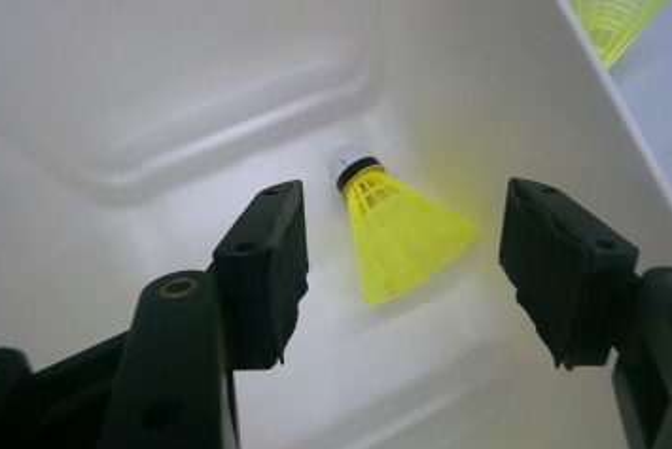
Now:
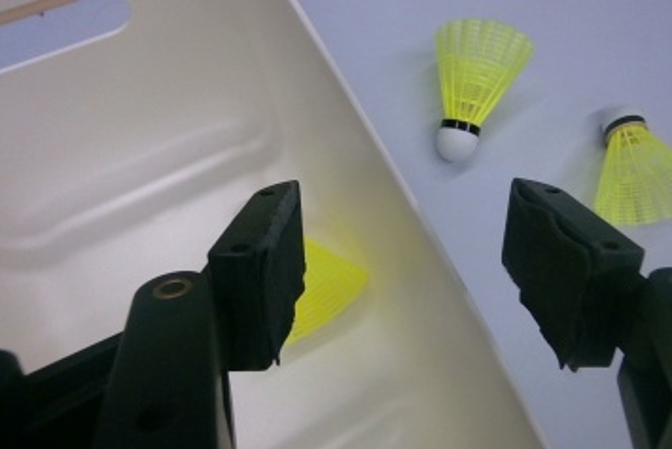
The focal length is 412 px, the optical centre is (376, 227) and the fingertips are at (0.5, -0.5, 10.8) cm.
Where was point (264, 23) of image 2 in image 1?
out of view
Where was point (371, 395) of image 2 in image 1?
[465, 363]
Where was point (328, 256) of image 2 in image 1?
[437, 209]
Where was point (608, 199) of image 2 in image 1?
out of view
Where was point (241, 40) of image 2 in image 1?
out of view
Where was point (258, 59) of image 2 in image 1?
out of view
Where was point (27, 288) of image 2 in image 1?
[118, 225]
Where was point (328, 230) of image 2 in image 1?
[435, 179]
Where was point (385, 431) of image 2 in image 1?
[476, 402]
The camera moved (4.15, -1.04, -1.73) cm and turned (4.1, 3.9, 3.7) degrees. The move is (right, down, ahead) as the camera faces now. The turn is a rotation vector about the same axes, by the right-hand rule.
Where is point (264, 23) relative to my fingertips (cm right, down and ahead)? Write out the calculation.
In image 1: out of view, so can't triangulate
Depth by eye ≈ 17.0 cm
Right of the camera = (x - centre x) · depth / focal length = (264 - 376) · 17.0 / 412 = -4.6 cm
Down from the camera = (y - centre y) · depth / focal length = (23 - 227) · 17.0 / 412 = -8.4 cm
Offset = (right, down, depth) - fingertips = (-4.6, -8.4, 17.0) - (0.5, -0.5, 10.8) = (-5.1, -7.9, 6.2) cm
If I closed now, would that point be between the fingertips? no
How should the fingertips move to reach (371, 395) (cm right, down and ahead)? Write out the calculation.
In image 1: (465, 363)
Lens distortion: small
Without the rotation = (465, 363) rotated by (-4.1, -3.9, -3.7) degrees = (448, 389)
Disparity in x = 448 - 371 = 77 px
Pixels from centre = 448 - 376 = 72 px
Depth = (focal length · move right - pixels from centre · move ahead) / disparity = (412 · 4.15 - 72 · (-1.73)) / 77 = (1709.8 - (-124.56)) / 77 = 1834.36 / 77 = 23.8 cm
Right of the camera = (x - centre x) · depth / focal length = (371 - 376) · 23.8 / 412 = -0.3 cm
Down from the camera = (y - centre y) · depth / focal length = (395 - 227) · 23.8 / 412 = 9.7 cm
Offset = (right, down, depth) - fingertips = (-0.3, 9.7, 23.8) - (0.5, -0.5, 10.8) = (-0.8, 10.2, 13.0) cm
If I closed now, would that point be between the fingertips? no
